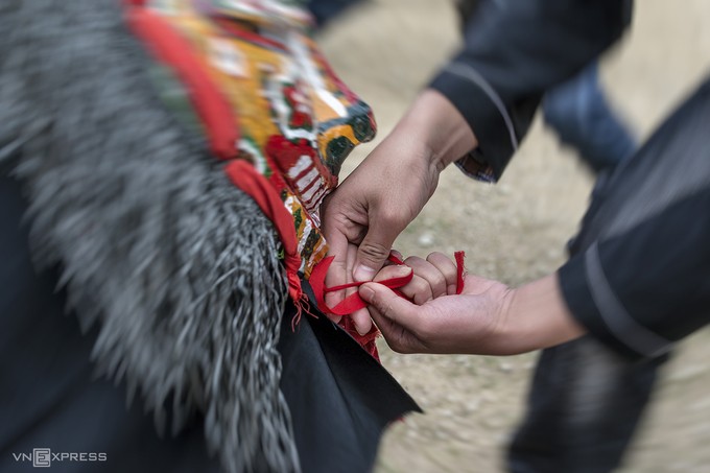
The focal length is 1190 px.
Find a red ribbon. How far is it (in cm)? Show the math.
Pixel: (355, 298)
Endpoints: (313, 293), (464, 270)
Size in pixels = √((464 − 313)² + (293 − 270)²) = 153 px
Actual size ≈ 13.0 cm
Depth = focal length × actual size / size in pixels = 1190 × 13.0 / 153 = 101.1 cm
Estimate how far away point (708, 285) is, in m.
0.94
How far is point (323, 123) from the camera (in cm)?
91.5
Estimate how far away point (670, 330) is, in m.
0.97
